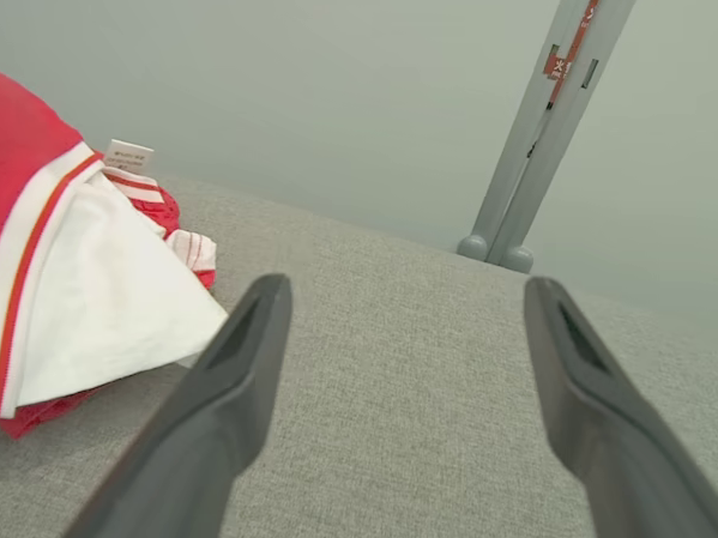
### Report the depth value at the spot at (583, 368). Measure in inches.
3.2 inches

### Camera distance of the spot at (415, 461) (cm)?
27.0 centimeters

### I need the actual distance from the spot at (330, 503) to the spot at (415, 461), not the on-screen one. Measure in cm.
4.7 centimeters

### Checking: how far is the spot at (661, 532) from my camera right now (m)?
0.061 meters

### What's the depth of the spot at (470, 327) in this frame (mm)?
371 millimeters

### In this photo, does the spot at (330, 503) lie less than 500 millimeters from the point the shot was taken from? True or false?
true

